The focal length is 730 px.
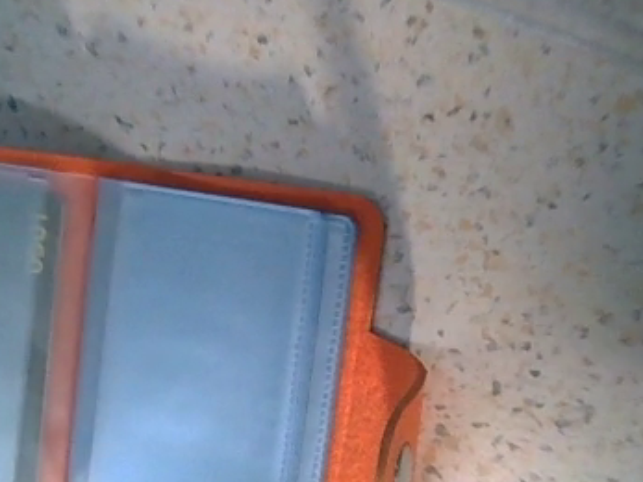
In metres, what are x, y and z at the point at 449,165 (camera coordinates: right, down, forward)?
(0.028, -0.016, 0.157)

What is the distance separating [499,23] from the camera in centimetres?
15.2

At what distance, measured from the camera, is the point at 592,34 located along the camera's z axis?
14.4 cm

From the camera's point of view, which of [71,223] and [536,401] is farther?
[71,223]

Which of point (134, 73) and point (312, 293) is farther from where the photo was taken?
point (134, 73)

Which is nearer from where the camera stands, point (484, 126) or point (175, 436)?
point (484, 126)

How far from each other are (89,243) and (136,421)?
4.5 centimetres

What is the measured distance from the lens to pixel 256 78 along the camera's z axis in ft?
0.580

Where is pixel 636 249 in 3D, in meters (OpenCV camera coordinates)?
(0.062, 0.002, 0.141)

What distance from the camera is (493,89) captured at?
6.01 inches

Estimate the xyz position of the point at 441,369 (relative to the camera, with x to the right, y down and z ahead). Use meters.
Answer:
(0.026, 0.028, 0.158)

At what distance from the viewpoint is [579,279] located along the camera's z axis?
0.477 ft

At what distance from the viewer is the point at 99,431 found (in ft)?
0.598

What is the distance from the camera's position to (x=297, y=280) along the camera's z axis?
164mm

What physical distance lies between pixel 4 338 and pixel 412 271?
0.105 meters

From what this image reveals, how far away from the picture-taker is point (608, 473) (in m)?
0.143

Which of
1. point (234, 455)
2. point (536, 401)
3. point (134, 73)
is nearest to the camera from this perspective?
point (536, 401)

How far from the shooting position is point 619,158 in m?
0.142

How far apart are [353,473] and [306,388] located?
22 mm

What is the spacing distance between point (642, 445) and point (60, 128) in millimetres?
166

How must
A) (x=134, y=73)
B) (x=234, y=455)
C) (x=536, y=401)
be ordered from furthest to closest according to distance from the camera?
(x=134, y=73) > (x=234, y=455) > (x=536, y=401)

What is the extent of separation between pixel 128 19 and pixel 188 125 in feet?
0.112

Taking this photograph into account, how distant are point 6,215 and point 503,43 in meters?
0.127
